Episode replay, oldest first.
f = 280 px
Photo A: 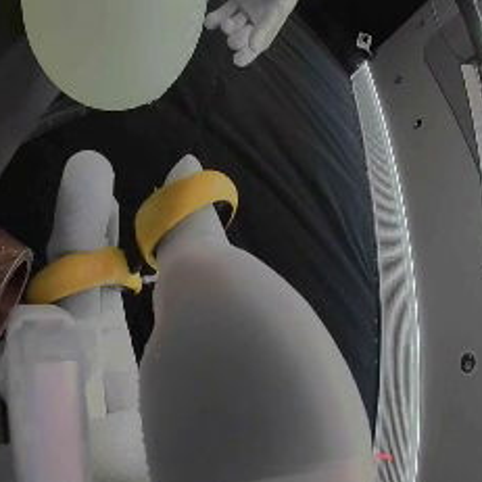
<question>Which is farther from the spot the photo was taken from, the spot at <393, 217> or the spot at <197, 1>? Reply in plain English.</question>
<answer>The more distant is the spot at <393, 217>.</answer>
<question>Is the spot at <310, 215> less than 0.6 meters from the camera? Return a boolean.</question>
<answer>false</answer>
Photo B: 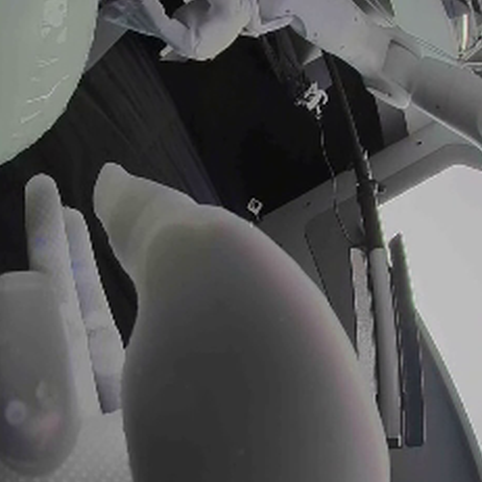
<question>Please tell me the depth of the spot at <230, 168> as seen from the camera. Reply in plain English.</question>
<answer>Looks like 3.03 meters.</answer>
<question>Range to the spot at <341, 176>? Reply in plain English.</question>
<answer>Somewhere near 3.02 meters.</answer>
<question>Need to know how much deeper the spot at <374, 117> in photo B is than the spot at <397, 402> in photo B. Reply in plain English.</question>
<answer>Just about 2.42 meters.</answer>
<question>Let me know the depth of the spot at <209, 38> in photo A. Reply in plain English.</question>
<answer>Looks like 1.30 meters.</answer>
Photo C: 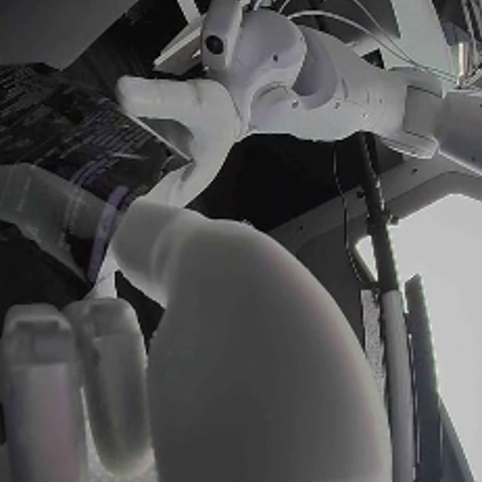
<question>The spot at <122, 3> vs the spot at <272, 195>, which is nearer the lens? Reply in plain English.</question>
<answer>I'd say the spot at <122, 3>.</answer>
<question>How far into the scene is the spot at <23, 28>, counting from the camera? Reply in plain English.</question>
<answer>Roughly 0.29 meters from the viewpoint.</answer>
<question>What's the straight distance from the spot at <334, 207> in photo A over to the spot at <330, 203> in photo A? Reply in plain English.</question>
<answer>0.04 meters</answer>
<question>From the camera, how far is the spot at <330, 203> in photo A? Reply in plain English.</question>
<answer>Roughly 1.57 meters from the viewpoint.</answer>
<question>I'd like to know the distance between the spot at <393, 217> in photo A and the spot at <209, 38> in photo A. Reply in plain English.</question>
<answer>roughly 1.44 meters</answer>
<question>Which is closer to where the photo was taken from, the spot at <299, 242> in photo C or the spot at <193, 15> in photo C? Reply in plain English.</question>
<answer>The spot at <193, 15> in photo C is in front.</answer>
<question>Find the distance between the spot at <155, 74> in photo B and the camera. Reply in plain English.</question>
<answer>It's about 2.49 meters away.</answer>
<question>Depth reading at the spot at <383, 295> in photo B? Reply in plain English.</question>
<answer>0.61 meters from the camera.</answer>
